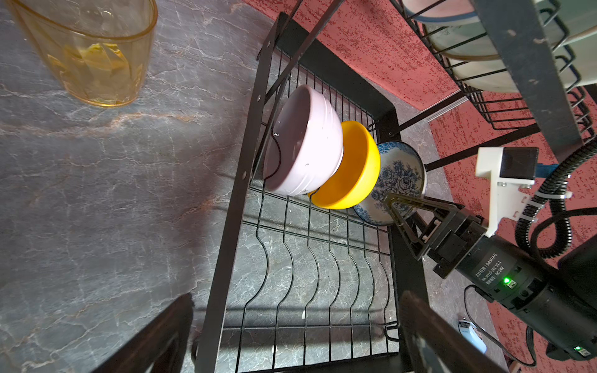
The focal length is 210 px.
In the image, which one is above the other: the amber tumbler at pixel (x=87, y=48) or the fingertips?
the amber tumbler at pixel (x=87, y=48)

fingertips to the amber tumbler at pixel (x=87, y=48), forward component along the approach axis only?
approximately 10.2 centimeters

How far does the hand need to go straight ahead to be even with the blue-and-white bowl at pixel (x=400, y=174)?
approximately 22.3 centimeters

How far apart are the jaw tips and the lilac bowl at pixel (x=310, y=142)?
approximately 12.6 centimeters

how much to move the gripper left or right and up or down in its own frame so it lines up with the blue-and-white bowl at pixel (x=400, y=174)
15.9 centimeters right, 3.9 centimeters down

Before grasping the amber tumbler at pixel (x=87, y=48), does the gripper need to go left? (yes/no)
yes

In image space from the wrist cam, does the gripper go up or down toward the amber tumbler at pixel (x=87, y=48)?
up

